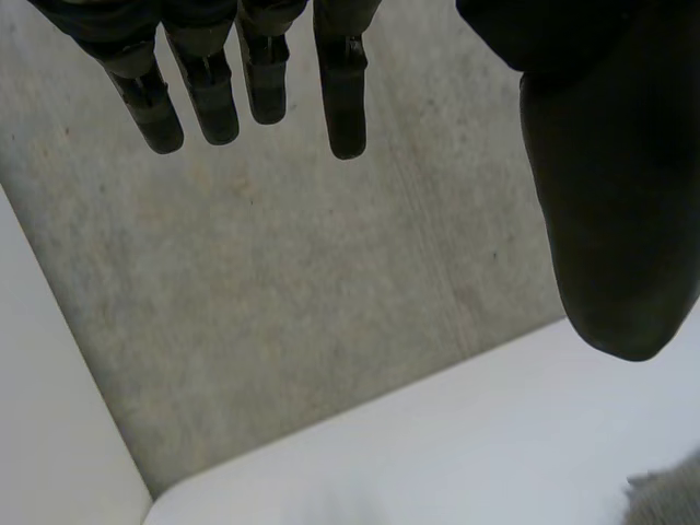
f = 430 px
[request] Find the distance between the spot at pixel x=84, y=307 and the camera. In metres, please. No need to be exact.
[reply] Depth: 0.64 m.
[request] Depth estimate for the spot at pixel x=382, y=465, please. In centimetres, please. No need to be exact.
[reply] Its depth is about 54 cm.
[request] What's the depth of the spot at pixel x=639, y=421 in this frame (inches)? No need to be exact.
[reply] Depth: 18 in.
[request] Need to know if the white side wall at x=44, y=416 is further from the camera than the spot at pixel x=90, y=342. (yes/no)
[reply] no
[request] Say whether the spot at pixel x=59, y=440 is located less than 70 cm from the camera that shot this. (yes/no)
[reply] yes
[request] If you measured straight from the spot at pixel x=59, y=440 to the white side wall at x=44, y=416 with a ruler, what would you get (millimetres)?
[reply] About 37 mm, straight-line.
